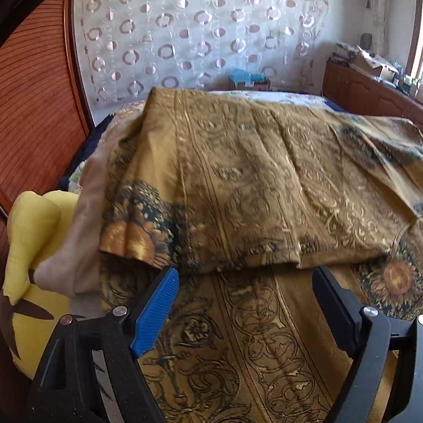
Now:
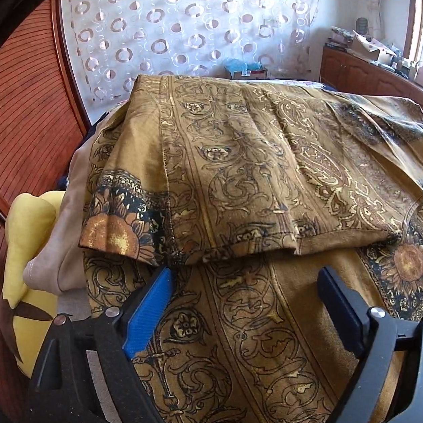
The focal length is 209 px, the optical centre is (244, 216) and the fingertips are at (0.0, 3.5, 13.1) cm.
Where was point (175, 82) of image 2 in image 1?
[189, 97]
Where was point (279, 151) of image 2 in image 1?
[286, 173]
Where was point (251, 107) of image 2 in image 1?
[260, 128]
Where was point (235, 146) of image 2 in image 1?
[247, 167]
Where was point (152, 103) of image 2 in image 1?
[168, 118]
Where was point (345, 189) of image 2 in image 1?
[342, 211]
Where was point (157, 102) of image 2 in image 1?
[173, 118]
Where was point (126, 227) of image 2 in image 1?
[144, 235]
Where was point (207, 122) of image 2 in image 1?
[220, 141]
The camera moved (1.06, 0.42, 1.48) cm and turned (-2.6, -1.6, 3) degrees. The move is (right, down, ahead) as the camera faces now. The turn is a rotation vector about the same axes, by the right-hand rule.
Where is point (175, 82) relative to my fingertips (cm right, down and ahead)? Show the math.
Same point in image 1: (189, 97)
Lens distortion: too large to triangulate
Depth by eye ≈ 17.9 cm
Right of the camera ≈ -7.3 cm
Down from the camera ≈ -14.2 cm
From the fingertips = (right, down, depth) - fingertips = (-7.3, -14.2, 17.9) - (0.0, 3.5, 13.1) = (-7.3, -17.7, 4.8) cm
Between the fingers? no
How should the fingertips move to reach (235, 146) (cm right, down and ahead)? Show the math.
Same point in image 1: (247, 167)
Lens distortion: small
With the camera's turn undone = (247, 167) rotated by (2.6, 1.6, -3) degrees = (250, 157)
Parallax in x = 250 - 235 = 15 px
Pixels from centre = 250 - 244 = 6 px
Depth = (focal length · move right - pixels from centre · move ahead) / parallax = (209 · 1.06 - 6 · 1.48) / 15 = (221.54 - 8.88) / 15 = 212.66 / 15 = 14.2 cm
Right of the camera ≈ -0.7 cm
Down from the camera ≈ -4.9 cm
From the fingertips = (right, down, depth) - fingertips = (-0.7, -4.9, 14.2) - (0.0, 3.5, 13.1) = (-0.7, -8.4, 1.1) cm
Between the fingers? no
